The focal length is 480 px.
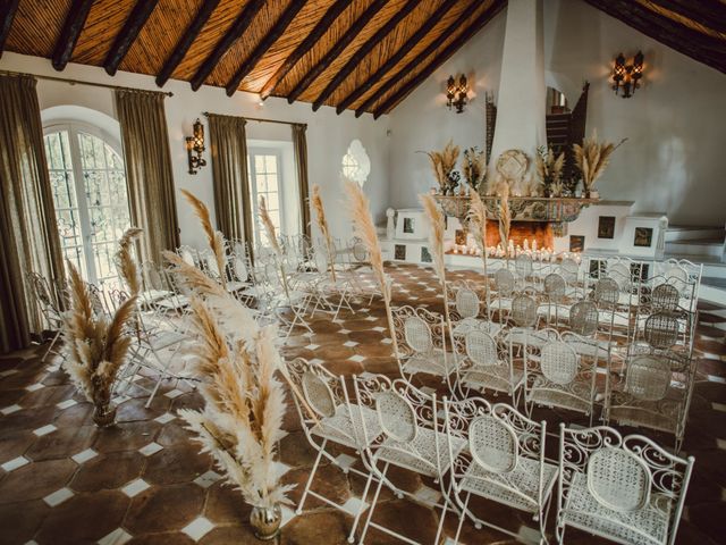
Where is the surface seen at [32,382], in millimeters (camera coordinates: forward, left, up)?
(4844, 3361, -1113)

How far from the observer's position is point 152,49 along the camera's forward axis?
20.8 ft

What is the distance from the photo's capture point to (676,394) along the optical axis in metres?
4.27

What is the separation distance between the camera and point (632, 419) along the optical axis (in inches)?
126

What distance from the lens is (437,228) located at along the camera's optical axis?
462 centimetres

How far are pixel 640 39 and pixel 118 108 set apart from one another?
373 inches

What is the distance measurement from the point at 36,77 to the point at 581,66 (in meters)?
9.70

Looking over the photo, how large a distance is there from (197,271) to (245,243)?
6.12 m

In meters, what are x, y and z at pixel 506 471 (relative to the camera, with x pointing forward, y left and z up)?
(2.23, -0.67, -0.93)

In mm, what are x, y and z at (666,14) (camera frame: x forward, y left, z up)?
(7059, -4495, 3823)

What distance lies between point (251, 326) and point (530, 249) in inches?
338

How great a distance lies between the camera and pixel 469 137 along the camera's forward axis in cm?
1132

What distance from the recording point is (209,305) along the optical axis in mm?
2361

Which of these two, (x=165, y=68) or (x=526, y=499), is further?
(x=165, y=68)

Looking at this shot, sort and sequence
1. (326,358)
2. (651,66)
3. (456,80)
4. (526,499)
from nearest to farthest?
(526,499) → (326,358) → (651,66) → (456,80)

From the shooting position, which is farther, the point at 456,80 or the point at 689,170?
the point at 456,80

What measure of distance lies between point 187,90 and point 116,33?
66.2 inches

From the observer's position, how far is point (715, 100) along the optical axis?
29.5 feet

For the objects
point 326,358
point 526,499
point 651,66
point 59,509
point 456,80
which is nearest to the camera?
point 526,499

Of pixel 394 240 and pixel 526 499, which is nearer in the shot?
pixel 526 499

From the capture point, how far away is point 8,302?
5.62m

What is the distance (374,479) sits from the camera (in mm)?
3266

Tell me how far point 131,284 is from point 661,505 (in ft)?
13.6
